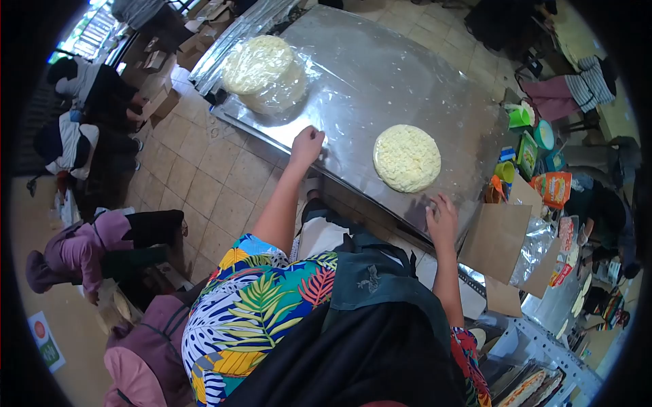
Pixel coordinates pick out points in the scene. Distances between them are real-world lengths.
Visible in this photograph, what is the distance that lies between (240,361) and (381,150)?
554 mm

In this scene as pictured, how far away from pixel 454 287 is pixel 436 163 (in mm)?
346

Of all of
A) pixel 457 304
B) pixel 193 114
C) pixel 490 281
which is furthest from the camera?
pixel 193 114

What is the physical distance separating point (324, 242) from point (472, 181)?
19.72 inches

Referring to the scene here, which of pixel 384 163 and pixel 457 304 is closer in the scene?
pixel 457 304

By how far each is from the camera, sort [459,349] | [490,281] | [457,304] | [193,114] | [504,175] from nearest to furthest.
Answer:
[459,349], [457,304], [490,281], [504,175], [193,114]

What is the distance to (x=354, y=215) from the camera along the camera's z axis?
1.314 meters

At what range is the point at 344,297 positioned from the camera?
222mm

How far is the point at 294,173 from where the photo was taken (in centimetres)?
42.4

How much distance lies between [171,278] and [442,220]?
1.816 metres

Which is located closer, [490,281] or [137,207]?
[490,281]

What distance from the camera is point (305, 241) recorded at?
56.5 centimetres

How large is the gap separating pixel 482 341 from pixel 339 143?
0.885 metres

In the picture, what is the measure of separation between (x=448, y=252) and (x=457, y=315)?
149 millimetres

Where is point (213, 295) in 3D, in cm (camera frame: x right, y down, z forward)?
(-12.4, 8.7, 18.5)

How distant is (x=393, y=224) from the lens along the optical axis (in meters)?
1.344

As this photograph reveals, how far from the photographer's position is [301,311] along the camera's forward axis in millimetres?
191

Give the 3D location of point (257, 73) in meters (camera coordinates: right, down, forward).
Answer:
(-0.176, -0.343, 0.401)

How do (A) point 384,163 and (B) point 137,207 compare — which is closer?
(A) point 384,163

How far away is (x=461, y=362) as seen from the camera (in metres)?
0.176

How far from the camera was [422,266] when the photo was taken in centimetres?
133.9

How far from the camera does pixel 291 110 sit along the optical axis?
0.538 metres

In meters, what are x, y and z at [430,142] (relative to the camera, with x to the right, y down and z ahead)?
(0.291, -0.209, 0.532)
